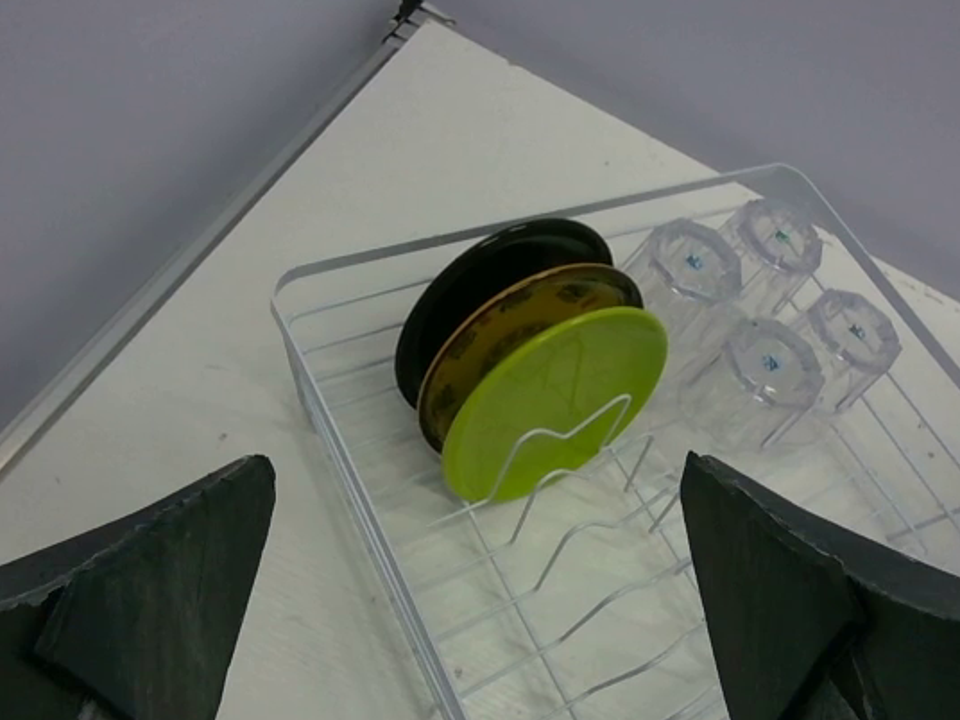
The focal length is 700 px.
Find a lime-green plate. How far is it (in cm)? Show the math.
Location: (599, 357)
Edges: (449, 487), (656, 321)
Size in the image = √((656 − 449)² + (487 − 321)²) = 265 px
Real size ≈ 14.6 cm
Depth = focal length × real size ÷ size in the image = 700 × 14.6 ÷ 265 = 38.6 cm
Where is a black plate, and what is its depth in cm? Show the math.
Location: (527, 249)
Edges: (395, 360), (583, 225)
Size in the image = √((583 − 395)² + (360 − 225)²) = 231 px
Real size ≈ 12.8 cm
Depth = focal length × real size ÷ size in the image = 700 × 12.8 ÷ 231 = 38.8 cm
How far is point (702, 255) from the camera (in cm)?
45.1
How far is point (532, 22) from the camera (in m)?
0.67
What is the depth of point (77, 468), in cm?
38.2
